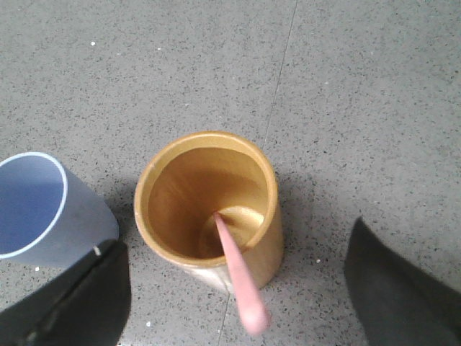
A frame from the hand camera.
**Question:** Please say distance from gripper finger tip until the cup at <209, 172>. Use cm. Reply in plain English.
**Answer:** It's 13.8 cm.

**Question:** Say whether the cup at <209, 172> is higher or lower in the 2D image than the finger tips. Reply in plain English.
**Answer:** The cup at <209, 172> is higher in the 2D image.

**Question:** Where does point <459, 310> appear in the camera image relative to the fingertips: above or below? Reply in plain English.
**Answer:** In the camera image, point <459, 310> is below the fingertips.

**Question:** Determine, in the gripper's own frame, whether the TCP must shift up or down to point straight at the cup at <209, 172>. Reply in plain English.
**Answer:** You'd move down.

